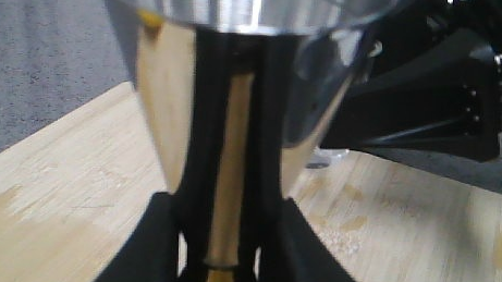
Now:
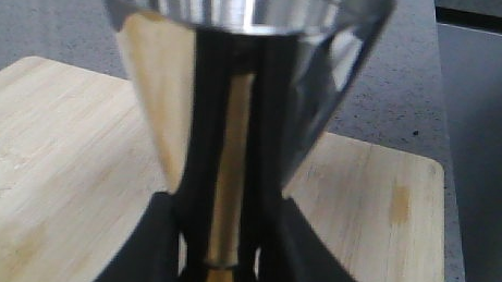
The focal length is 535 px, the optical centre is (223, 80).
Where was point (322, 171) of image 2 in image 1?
[418, 210]
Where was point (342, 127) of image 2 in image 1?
[436, 166]
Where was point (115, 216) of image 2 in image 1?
hidden
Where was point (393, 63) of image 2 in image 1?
hidden
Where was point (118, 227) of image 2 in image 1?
hidden
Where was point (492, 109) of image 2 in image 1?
out of view
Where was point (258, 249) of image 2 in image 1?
on the gripper
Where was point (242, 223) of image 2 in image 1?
on the gripper
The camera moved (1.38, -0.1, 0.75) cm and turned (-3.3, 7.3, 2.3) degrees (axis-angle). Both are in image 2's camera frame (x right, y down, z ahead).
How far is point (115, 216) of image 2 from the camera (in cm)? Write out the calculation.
In image 1: hidden, so can't triangulate
Depth ≈ 24.7 cm
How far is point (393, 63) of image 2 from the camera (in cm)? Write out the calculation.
In image 1: hidden, so can't triangulate
Depth ≈ 46.6 cm
